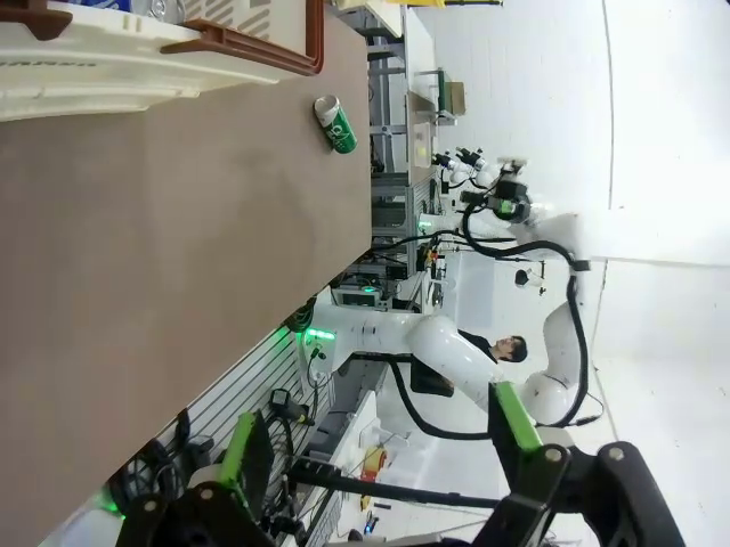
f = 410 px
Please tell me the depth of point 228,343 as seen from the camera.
about 0.61 m
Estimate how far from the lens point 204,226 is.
about 0.54 m
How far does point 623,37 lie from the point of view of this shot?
about 3.03 m
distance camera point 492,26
about 3.45 m
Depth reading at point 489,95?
about 3.69 m
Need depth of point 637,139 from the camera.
about 3.32 m
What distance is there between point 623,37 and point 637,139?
about 1.10 m
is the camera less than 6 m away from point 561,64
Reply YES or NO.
YES
